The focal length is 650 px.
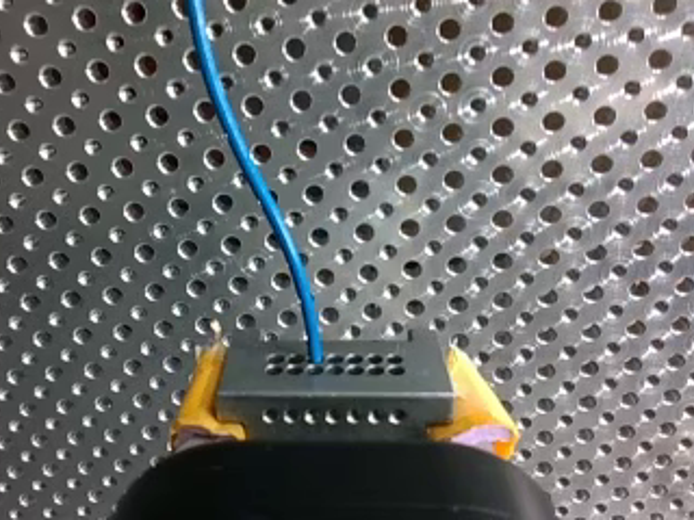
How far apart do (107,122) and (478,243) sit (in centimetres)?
16.9

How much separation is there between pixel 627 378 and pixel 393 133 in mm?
166

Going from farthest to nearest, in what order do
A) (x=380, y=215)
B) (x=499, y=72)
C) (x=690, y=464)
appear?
(x=690, y=464) > (x=380, y=215) > (x=499, y=72)

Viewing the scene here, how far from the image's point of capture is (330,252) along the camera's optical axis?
11.56 inches

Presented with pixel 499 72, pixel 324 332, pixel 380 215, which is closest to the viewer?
pixel 499 72

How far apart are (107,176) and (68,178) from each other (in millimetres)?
17

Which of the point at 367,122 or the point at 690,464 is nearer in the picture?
the point at 367,122

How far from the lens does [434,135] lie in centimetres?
27.3

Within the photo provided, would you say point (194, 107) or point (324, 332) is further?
point (324, 332)

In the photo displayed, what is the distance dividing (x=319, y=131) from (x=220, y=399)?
0.178 metres

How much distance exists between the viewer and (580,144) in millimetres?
276

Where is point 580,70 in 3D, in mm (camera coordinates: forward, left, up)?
(262, -91, 74)

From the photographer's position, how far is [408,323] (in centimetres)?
30.8

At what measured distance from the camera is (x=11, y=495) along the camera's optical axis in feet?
1.159

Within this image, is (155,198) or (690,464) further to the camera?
(690,464)

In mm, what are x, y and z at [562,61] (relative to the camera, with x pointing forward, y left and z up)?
(261, -84, 77)

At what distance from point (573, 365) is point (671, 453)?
0.253 feet

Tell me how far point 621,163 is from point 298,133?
134 millimetres

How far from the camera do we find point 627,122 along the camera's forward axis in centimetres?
27.0

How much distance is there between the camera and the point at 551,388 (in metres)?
0.321

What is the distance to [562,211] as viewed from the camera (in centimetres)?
28.5

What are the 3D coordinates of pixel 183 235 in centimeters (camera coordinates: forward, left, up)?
(29.1, 7.3, 1.1)

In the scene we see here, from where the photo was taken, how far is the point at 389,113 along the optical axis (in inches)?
10.60
